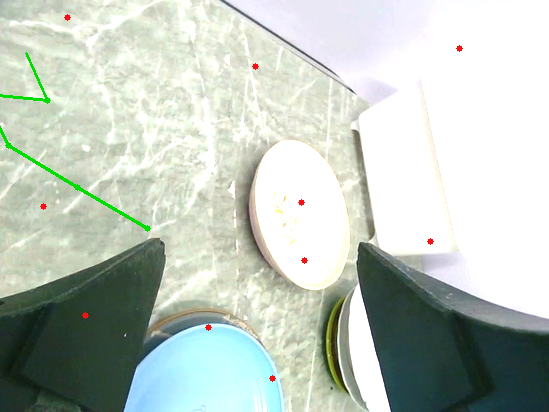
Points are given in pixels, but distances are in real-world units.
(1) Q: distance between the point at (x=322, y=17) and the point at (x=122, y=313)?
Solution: 60.0 centimeters
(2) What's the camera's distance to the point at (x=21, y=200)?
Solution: 27.2 centimeters
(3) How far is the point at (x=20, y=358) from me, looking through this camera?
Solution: 6.6 centimeters
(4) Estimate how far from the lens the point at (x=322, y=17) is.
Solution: 57.0 centimeters
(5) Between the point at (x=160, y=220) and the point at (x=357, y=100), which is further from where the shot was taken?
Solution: the point at (x=357, y=100)
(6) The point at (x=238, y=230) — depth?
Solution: 43.0 centimeters
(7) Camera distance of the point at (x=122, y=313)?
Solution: 10.9 centimeters
